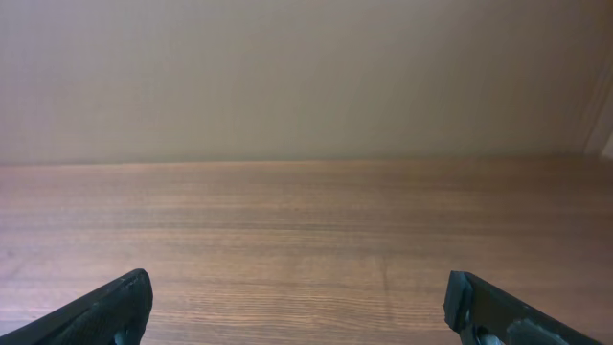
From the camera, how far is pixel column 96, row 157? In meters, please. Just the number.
0.675
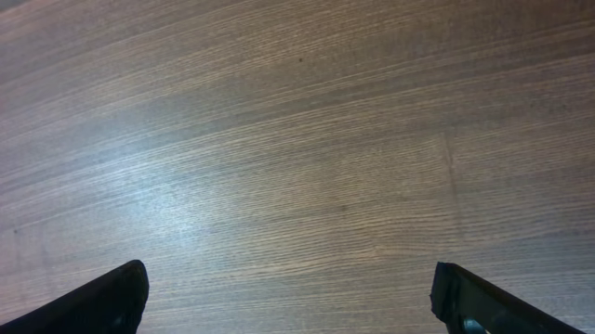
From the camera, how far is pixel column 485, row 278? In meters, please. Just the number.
0.251
